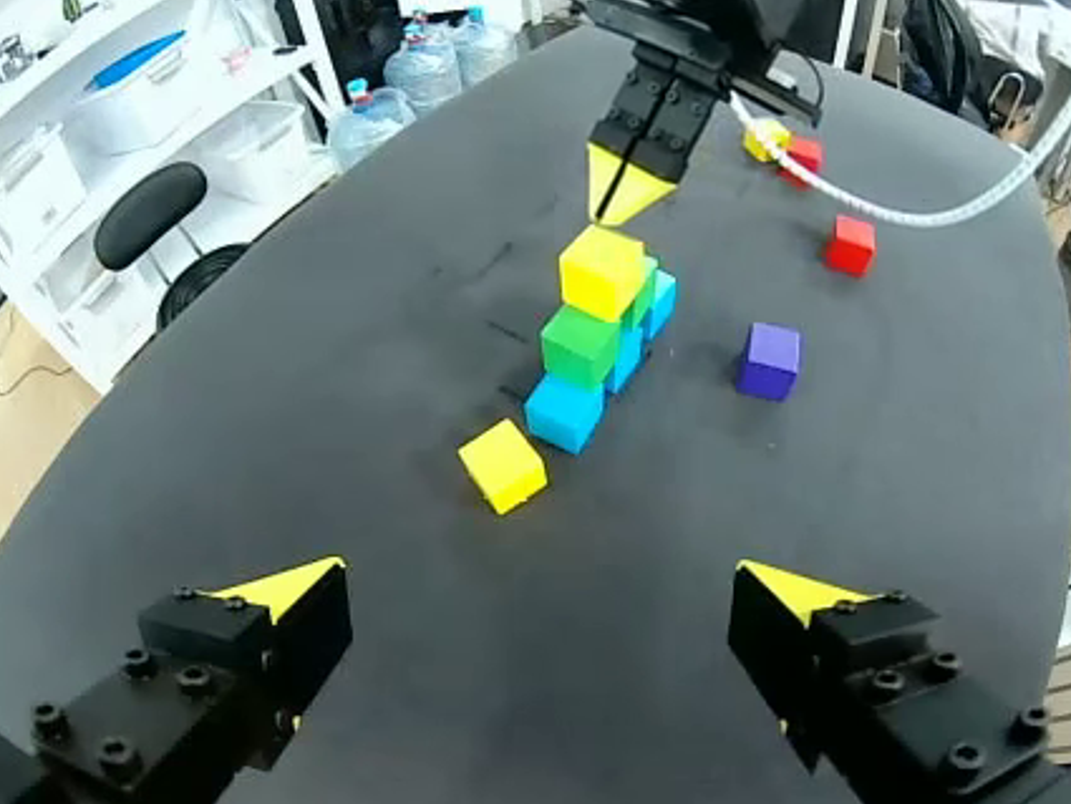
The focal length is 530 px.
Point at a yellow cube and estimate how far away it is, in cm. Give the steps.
Position in the image: (502, 470)
Opposite edges: (483, 431), (526, 500)
Span in the image = sqrt((526 - 483)^2 + (500 - 431)^2) = 81 px
Actual span ≈ 4.0 cm
Distance = focal length * actual span / span in the image = 530 * 4.0 / 81 = 26.2 cm
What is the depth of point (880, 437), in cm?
26.6
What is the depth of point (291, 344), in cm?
34.6
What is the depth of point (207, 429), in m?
0.309
